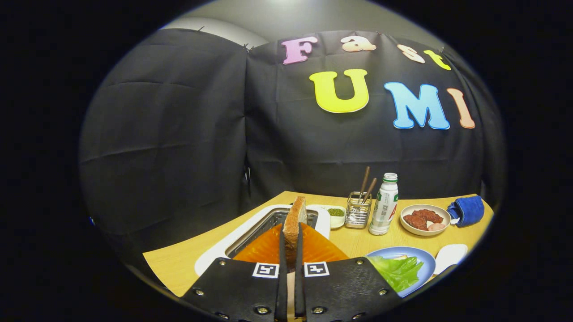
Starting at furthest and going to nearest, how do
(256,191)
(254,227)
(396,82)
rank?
(256,191)
(396,82)
(254,227)

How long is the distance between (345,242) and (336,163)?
1.495 ft

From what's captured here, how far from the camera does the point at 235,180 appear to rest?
0.836 meters

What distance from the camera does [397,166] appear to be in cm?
55.1

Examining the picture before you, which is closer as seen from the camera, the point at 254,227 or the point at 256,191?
the point at 254,227

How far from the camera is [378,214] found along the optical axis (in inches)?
12.14

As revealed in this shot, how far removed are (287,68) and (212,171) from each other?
2.822 feet

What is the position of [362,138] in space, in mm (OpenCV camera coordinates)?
(342, -135, 621)

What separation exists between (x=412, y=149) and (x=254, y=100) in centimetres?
97.4

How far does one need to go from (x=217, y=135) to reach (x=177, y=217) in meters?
0.559

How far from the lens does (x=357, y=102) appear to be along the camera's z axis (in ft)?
1.995

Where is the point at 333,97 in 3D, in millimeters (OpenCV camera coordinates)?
(224, -392, 658)

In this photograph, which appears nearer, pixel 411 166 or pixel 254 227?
pixel 254 227

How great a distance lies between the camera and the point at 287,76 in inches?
29.40

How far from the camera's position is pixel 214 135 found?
698 millimetres

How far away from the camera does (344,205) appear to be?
57.0 centimetres

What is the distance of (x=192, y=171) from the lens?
1.955ft

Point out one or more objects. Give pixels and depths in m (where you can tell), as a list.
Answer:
- blue plate [425,259]
- bread slice [294,219]
- toaster [250,230]: 0.186 m
